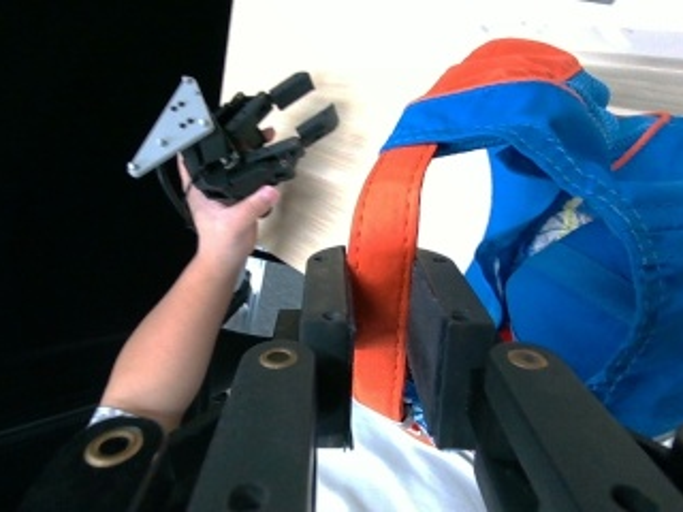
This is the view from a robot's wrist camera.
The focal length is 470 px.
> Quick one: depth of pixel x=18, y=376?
That's 128.6cm.
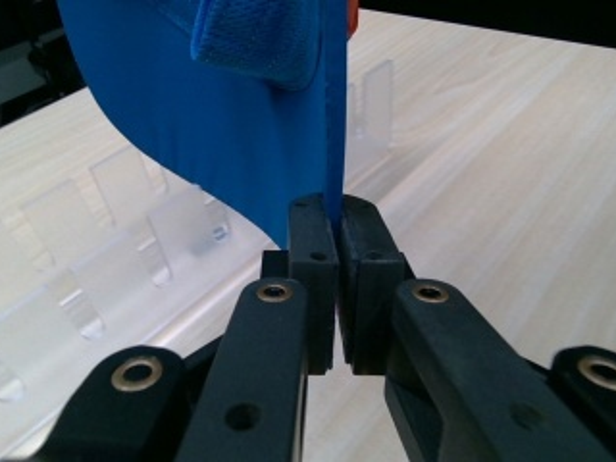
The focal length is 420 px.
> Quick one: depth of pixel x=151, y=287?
That's 20.6cm.
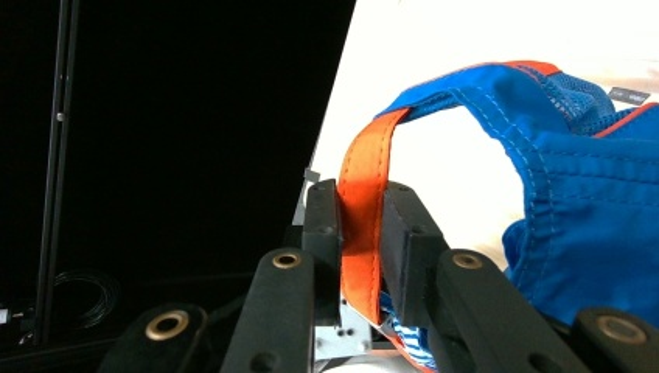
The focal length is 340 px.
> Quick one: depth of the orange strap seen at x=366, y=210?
That's 11.2cm.
